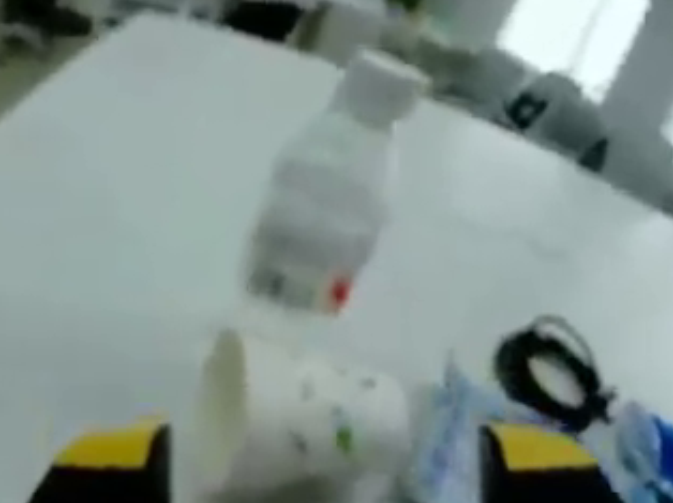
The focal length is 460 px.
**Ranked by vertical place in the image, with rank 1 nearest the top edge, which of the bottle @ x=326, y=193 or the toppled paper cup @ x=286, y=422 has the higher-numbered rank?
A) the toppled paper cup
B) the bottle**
A

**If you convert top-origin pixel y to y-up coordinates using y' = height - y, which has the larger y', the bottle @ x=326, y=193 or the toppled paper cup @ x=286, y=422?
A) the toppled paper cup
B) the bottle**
B

